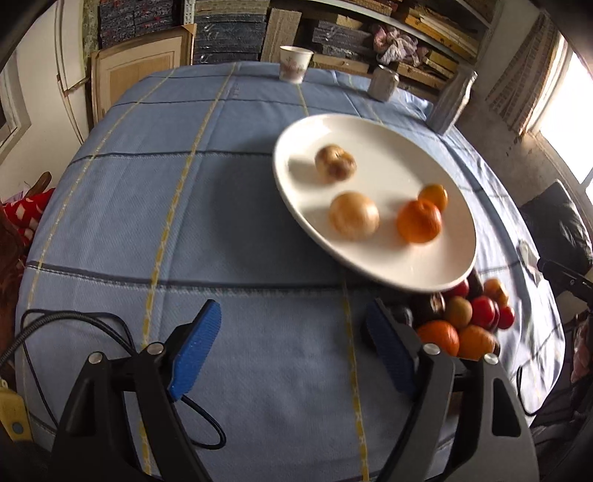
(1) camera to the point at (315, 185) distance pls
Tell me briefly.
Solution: 23 cm.
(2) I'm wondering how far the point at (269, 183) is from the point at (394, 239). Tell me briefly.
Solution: Close to 14 cm.
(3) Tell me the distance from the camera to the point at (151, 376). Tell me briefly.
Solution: Estimated at 6 cm.
